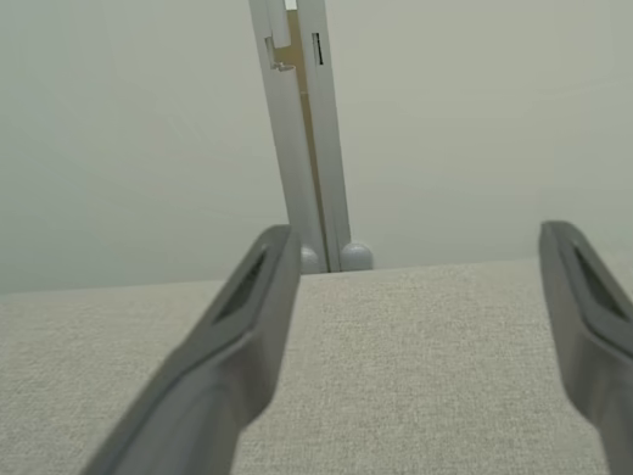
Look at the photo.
What's the as-the-crow-flies distance from the surface at (475,23) to the surface at (554,22)?
Roughly 8.4 cm
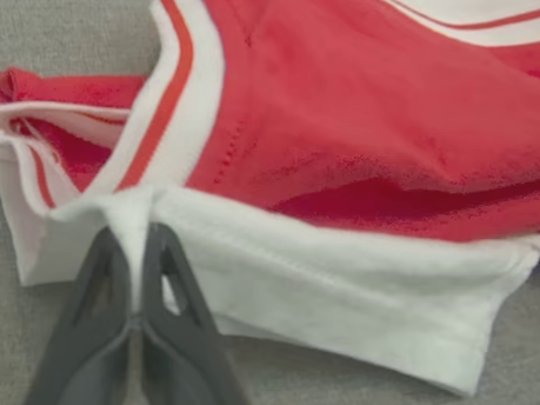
What's the as-the-crow-flies distance from the surface at (346,197) to the surface at (67,2)?
Roughly 12.9 cm
